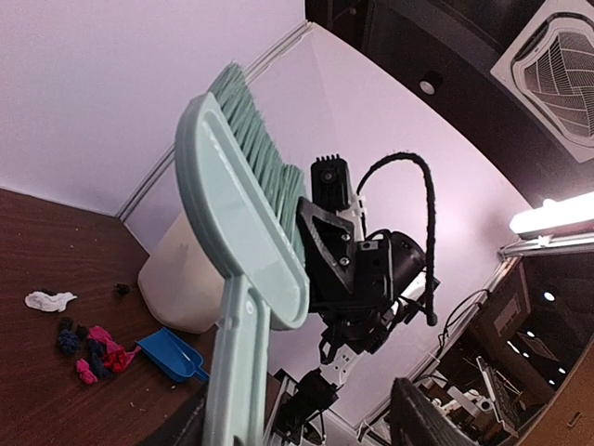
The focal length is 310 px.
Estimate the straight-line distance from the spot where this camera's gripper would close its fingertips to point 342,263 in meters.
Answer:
0.14

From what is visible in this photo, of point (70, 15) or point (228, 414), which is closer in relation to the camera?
point (228, 414)

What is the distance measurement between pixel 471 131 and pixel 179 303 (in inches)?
110.72

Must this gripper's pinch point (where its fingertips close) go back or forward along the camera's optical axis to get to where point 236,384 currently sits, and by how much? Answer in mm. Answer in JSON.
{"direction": "back", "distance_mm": 17}

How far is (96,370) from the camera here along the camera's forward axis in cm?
33.2

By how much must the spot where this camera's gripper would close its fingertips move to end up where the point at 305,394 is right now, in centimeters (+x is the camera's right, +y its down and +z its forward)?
(0.1, 29.6, 52.2)

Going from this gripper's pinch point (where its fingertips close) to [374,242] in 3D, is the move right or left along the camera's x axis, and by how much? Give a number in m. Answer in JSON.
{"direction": "right", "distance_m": 0.057}

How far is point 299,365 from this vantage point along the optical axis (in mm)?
874

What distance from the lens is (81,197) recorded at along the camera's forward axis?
69.2cm

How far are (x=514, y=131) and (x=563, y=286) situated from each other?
1815 millimetres

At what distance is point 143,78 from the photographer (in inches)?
24.63

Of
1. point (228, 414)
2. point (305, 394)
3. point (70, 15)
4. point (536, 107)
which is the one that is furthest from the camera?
point (536, 107)

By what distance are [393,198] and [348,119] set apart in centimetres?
28.4

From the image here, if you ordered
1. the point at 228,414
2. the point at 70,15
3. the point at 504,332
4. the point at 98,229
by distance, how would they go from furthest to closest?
the point at 504,332 → the point at 98,229 → the point at 70,15 → the point at 228,414

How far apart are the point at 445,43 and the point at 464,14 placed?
0.31 metres

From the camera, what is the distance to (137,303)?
587 mm

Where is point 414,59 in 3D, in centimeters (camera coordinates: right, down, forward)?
(96.8, -152.4, 237.0)

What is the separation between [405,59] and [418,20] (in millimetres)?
524

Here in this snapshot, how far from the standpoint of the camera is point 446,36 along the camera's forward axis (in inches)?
73.29

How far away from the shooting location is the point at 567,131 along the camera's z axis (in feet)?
4.71

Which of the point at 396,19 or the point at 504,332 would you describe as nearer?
the point at 504,332

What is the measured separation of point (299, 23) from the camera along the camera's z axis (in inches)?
38.00

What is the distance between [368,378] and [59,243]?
86.4 centimetres

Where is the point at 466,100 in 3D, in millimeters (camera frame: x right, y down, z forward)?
(1378, -1122, 2272)

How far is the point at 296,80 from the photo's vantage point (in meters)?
0.96

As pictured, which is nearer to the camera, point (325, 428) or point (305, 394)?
point (305, 394)

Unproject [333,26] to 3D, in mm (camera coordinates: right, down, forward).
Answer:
(282, -2028, 2625)
